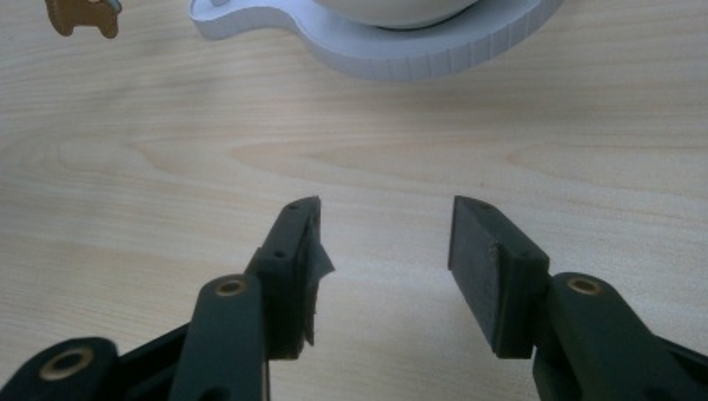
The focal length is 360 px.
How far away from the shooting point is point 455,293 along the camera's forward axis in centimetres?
13.8

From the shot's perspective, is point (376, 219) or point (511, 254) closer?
point (511, 254)

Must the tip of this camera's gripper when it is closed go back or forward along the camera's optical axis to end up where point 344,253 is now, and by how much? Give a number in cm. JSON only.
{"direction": "forward", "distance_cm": 4.6}

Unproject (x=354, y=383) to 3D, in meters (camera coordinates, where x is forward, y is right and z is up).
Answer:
(0.134, 0.001, -0.068)

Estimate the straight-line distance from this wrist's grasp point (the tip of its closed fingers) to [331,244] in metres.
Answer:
0.055

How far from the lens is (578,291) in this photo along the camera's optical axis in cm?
6.6

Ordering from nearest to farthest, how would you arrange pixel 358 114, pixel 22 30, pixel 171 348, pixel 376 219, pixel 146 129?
pixel 171 348, pixel 376 219, pixel 358 114, pixel 146 129, pixel 22 30

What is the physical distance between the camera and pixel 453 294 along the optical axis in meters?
0.138

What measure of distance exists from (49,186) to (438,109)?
0.258m

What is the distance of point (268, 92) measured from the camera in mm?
221

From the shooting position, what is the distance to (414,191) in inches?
6.39

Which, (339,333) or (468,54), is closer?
(339,333)

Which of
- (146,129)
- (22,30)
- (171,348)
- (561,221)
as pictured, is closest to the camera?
(171,348)

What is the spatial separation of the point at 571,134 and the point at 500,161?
3.1 centimetres

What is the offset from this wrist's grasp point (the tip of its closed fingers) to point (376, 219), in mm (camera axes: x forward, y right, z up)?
(49, 1, -2)

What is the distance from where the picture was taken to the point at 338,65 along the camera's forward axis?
0.682 feet

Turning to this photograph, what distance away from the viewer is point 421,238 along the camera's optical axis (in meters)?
0.152

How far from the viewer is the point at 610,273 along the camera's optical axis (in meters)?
0.126

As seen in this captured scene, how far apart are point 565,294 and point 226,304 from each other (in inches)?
2.38

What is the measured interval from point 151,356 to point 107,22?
24.4 cm

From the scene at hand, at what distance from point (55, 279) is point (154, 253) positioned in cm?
6.6

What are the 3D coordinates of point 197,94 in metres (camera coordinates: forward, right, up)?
(0.241, -0.104, 0.070)

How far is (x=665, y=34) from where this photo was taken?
0.162m

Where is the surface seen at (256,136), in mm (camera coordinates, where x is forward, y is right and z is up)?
(207, -55, 37)

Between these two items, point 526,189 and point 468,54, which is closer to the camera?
point 526,189

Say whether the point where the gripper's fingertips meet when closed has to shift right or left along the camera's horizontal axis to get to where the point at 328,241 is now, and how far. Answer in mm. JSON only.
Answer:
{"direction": "left", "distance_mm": 20}

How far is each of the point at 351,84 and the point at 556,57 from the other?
0.103 meters
